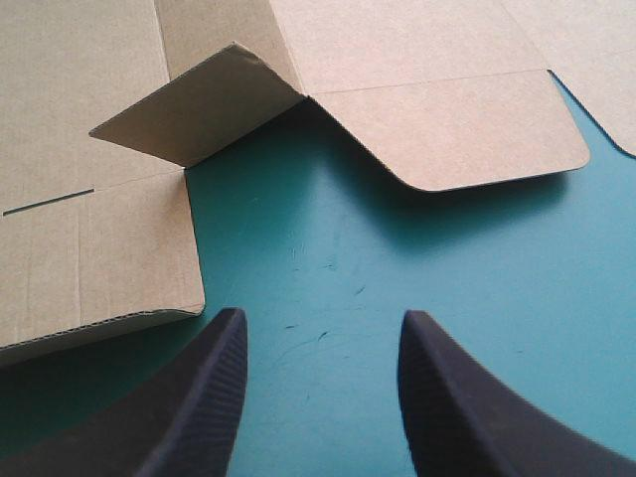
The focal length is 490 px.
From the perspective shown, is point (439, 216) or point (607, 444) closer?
point (607, 444)

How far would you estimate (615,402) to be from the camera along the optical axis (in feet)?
0.789

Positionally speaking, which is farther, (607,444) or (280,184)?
(280,184)

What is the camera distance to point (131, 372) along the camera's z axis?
26.4 centimetres

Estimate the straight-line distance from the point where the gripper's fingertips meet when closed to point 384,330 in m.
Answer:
0.151

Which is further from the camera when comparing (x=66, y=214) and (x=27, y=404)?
(x=66, y=214)

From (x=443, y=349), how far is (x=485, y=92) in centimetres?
27.4

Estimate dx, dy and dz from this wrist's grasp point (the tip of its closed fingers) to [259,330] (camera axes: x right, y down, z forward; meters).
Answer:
(-0.033, 0.031, 0.149)

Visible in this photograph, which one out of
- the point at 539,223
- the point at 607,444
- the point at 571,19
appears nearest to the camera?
the point at 607,444

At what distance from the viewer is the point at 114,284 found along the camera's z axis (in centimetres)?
29.0

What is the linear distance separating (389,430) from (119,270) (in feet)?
0.581

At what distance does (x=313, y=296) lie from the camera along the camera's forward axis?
10.99 inches

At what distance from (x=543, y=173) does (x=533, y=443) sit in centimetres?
24.2

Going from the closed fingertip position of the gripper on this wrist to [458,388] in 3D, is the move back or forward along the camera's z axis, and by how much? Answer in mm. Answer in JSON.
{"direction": "back", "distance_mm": 38}

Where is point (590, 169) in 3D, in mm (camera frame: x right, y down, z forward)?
(172, -29, 312)

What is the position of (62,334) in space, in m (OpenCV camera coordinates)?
(-0.131, 0.061, 0.255)

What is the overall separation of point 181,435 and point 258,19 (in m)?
0.347

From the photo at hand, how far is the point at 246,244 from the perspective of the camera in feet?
0.984

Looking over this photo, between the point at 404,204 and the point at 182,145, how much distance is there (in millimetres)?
143

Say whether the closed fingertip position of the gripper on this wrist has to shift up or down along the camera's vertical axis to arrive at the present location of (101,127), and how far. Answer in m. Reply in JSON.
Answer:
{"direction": "up", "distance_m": 0.077}

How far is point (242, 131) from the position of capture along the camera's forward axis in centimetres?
32.1

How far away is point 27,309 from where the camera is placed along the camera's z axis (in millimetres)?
284

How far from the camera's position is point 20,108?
0.371 metres

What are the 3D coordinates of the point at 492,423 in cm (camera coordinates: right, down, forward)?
(2.6, 3.1, 7.3)

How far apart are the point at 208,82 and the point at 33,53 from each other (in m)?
0.238

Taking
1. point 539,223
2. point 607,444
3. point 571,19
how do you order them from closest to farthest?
point 607,444 → point 539,223 → point 571,19

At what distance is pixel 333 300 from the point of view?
0.277m
